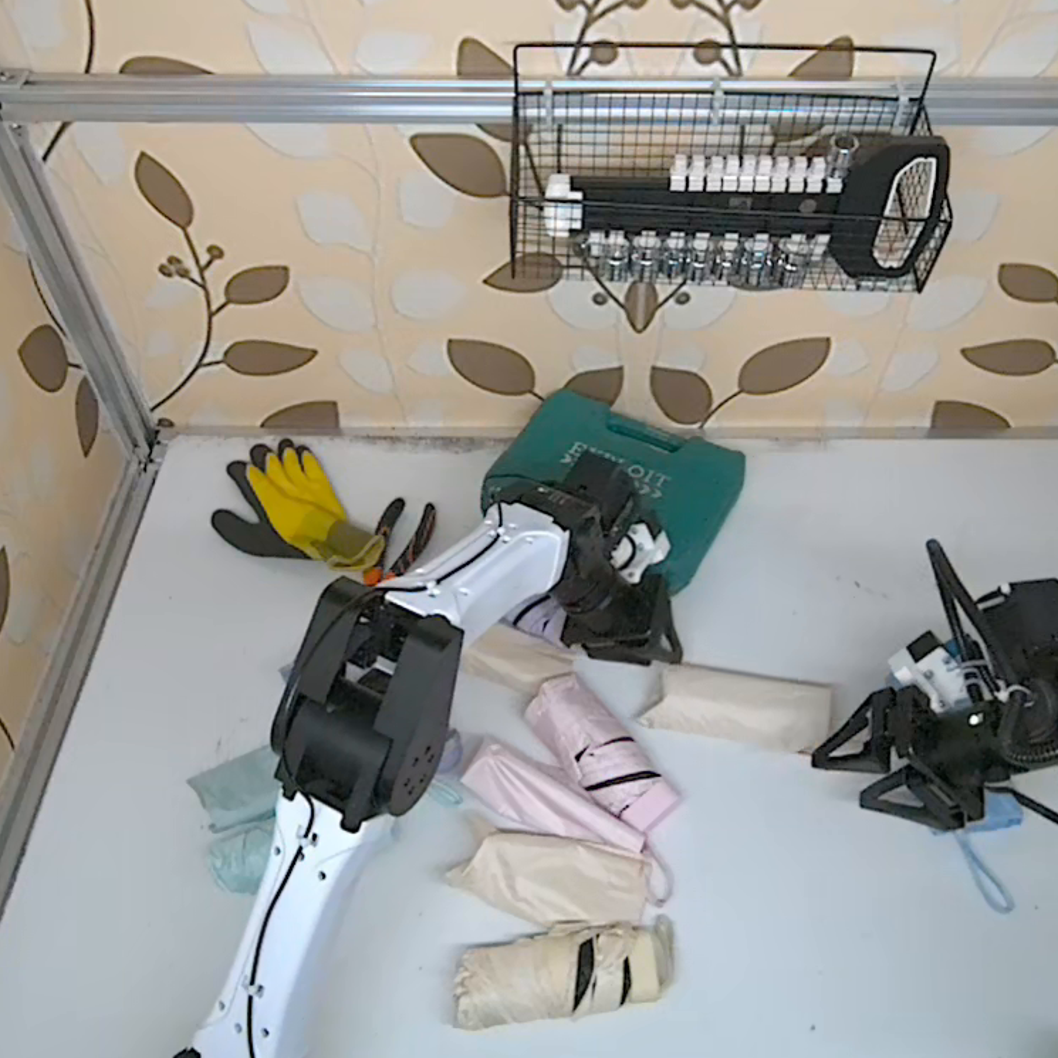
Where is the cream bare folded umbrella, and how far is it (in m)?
(567, 967), 0.809 m
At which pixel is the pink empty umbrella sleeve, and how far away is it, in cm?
(517, 795), 90.7 cm
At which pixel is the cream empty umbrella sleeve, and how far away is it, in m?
(560, 871), 0.882 m
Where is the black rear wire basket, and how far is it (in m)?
(675, 166), 0.823 m
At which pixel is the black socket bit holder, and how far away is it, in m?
(885, 205), 0.853 m
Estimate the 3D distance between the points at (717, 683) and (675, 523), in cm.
19.9
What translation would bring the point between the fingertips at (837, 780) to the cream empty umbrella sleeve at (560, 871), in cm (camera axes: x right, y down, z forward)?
-22.8, 8.2, 2.2
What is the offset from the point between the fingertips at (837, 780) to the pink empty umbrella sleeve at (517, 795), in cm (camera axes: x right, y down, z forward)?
-26.5, 2.4, 4.7
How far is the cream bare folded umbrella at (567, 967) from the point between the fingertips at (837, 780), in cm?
26.4
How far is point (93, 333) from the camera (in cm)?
113.1
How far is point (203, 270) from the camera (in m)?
1.096
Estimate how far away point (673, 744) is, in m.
0.976
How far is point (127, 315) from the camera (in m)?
1.146
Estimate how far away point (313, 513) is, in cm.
112.7
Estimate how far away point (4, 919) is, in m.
0.887
